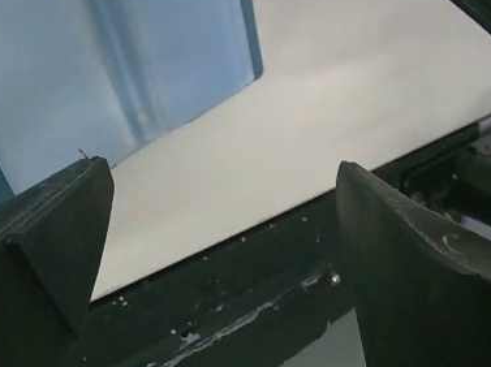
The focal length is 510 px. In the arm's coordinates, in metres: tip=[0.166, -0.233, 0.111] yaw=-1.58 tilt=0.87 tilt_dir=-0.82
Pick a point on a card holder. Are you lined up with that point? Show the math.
Card holder: pixel (89, 44)
Where the gripper would land if lowered vertically: (82, 92)
Error right in the picture ≈ 0.006 m
Error up in the picture ≈ 0.019 m
Picture right, in the arm's axes = (cos(yaw), sin(yaw)) = (cos(-1.58), sin(-1.58)) = (-0.009, -1.000)
Picture up, in the arm's axes = (-sin(yaw), cos(yaw)) = (1.000, -0.009)
Move = error right * picture right + error up * picture up = 0.006 * (-0.009, -1.000) + 0.019 * (1.000, -0.009) = (0.019, -0.006) m
Target = tip + move = (0.166, -0.233) + (0.019, -0.006) = (0.185, -0.239) m
Distance to move = sqrt(0.019^2 + (-0.006)^2) = 0.01992 m
Lined up (within 0.02 m)? 0.01992 < 0.02, so yes
